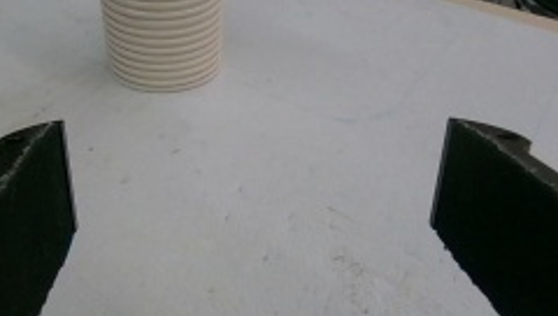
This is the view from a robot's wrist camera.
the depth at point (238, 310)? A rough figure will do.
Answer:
192 millimeters
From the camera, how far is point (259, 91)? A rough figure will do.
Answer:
308 millimeters
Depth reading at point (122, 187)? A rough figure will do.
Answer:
235 millimeters
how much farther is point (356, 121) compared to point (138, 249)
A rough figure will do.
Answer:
85 millimeters
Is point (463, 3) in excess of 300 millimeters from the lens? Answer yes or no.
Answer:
yes
